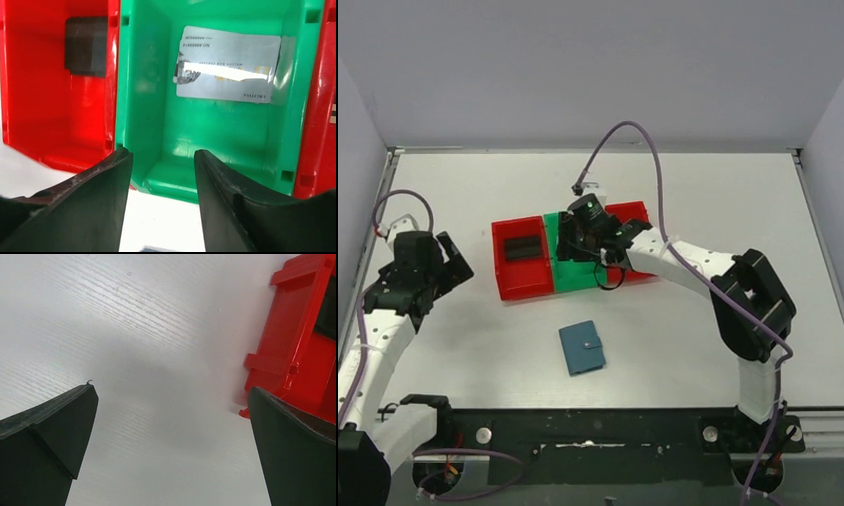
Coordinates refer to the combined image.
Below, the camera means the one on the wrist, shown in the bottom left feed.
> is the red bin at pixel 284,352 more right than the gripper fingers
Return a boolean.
True
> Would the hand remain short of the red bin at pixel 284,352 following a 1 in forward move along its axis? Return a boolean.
True
